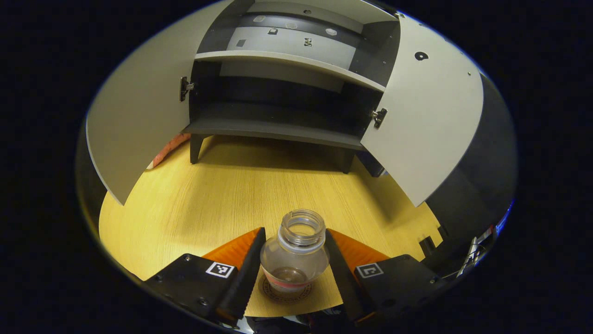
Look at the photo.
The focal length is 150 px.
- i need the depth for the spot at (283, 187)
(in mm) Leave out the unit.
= 341
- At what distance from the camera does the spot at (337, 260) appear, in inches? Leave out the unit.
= 4
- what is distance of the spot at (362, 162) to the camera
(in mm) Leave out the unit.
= 519
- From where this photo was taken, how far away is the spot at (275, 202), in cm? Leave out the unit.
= 30
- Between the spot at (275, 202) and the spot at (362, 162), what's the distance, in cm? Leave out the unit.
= 38
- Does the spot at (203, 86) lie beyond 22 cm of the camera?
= Yes
